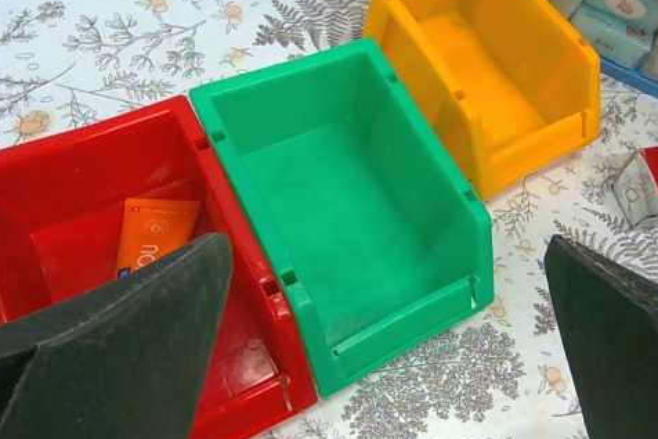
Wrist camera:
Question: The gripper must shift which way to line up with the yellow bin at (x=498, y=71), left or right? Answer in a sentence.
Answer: Relative to my fingers, the yellow bin at (x=498, y=71) is on my right.

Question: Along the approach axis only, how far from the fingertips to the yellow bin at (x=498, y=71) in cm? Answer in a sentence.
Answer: The yellow bin at (x=498, y=71) lies ahead of the gripper tips, along the gripper axis, by 28.5 centimeters.

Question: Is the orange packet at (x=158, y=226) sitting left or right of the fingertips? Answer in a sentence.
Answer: With respect to the fingers, the orange packet at (x=158, y=226) is located on the left.

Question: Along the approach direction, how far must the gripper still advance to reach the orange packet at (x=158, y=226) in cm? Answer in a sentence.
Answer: The axial distance from the jaws to the orange packet at (x=158, y=226) is 10.9 centimeters.

